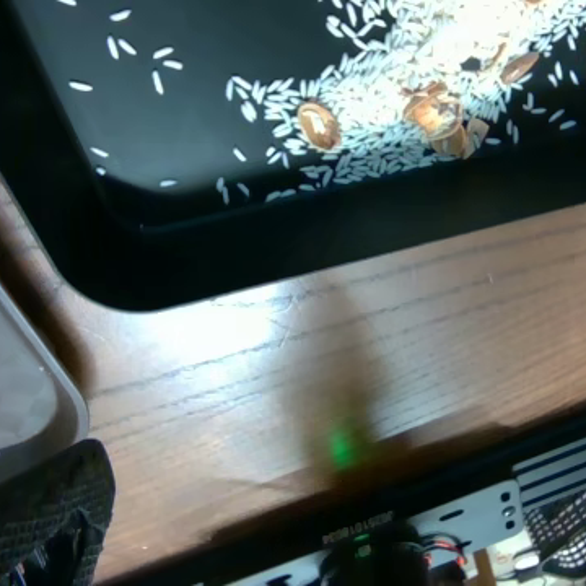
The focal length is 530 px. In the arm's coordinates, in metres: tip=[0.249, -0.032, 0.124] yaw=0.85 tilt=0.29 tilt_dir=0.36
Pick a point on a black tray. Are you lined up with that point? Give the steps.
Black tray: pixel (150, 246)
Where the gripper would land: (273, 199)
Gap right in the image ≈ -0.048 m
Gap up in the image ≈ -0.012 m
Image right, in the arm's axes = (cos(yaw), sin(yaw)) = (cos(0.85), sin(0.85)) = (0.660, 0.751)
Image up, in the arm's axes = (-sin(yaw), cos(yaw)) = (-0.751, 0.660)
Move = gap right × image right + gap up × image up = -0.048 × (0.660, 0.751) + (-0.012) × (-0.751, 0.660) = (-0.023, -0.044) m
Goal = tip + move = (0.249, -0.032) + (-0.023, -0.044) = (0.226, -0.076) m
Distance to move = √((-0.023)² + (-0.044)²) = 0.050 m
Lined up (within 0.02 m)? 0.050 ≥ 0.02, so no
